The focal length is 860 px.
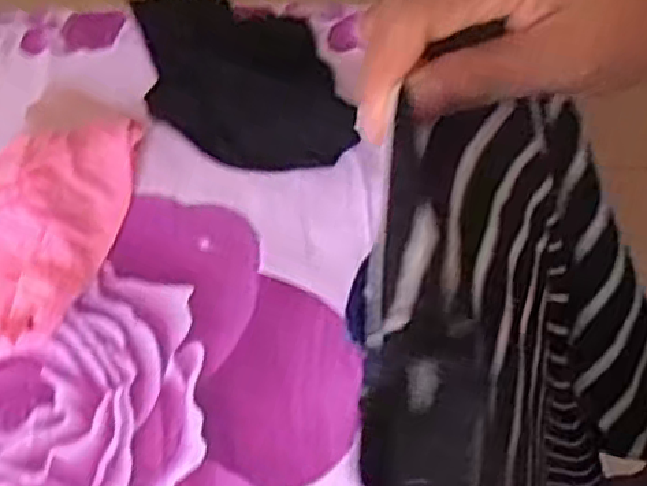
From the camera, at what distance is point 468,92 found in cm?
30.5

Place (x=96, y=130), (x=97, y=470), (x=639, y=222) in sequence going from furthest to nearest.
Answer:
(x=96, y=130), (x=97, y=470), (x=639, y=222)

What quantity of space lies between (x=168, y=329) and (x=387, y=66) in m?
0.697

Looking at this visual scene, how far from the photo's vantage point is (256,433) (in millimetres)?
899

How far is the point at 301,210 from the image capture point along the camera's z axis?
1.015 metres

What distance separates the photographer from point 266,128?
106.6 centimetres

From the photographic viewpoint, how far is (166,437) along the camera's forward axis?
0.908 meters

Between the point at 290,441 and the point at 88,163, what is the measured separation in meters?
0.402

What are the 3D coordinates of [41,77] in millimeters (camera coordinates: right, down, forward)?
(-364, -214, 1101)

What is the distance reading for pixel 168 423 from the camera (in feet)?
2.996

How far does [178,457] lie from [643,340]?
0.585 meters

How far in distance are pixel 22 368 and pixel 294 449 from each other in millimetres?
312

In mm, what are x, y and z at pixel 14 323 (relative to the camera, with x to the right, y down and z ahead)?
(-343, 89, 948)

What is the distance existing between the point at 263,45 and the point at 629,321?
0.776 metres

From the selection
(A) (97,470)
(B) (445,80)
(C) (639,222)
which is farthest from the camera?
(A) (97,470)

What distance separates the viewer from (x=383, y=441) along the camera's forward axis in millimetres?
236

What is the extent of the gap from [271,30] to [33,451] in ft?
1.924

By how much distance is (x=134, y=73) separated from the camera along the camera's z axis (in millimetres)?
1082

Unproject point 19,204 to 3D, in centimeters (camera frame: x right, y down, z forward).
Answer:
(-34.3, -4.3, 96.4)

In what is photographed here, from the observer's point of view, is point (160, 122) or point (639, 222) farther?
point (160, 122)

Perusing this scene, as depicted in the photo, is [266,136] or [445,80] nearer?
[445,80]

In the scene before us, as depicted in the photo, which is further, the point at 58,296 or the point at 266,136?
the point at 266,136

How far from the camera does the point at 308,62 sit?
43.04 inches
